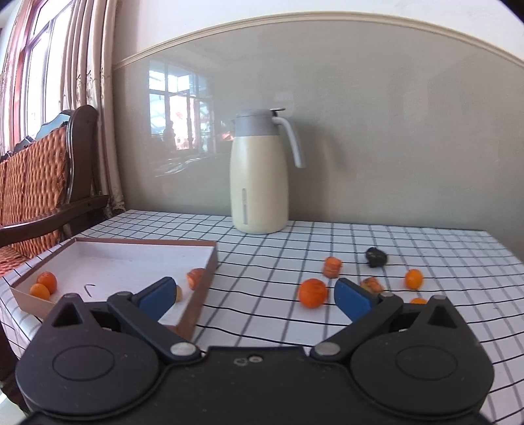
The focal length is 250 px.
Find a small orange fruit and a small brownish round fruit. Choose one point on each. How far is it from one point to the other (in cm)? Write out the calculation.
Small orange fruit: pixel (311, 289), depth: about 29.6 cm
Small brownish round fruit: pixel (51, 280), depth: about 29.9 cm
Difference across the image: about 42.2 cm
Depth difference = 29.9 - 29.6 = 0.3 cm
Distance = sqrt(difference across the image^2 + depth difference^2) = sqrt(42.2^2 + 0.3^2) = 42.2 cm
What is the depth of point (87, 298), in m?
0.31
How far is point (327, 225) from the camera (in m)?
0.59
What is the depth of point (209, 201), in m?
0.73
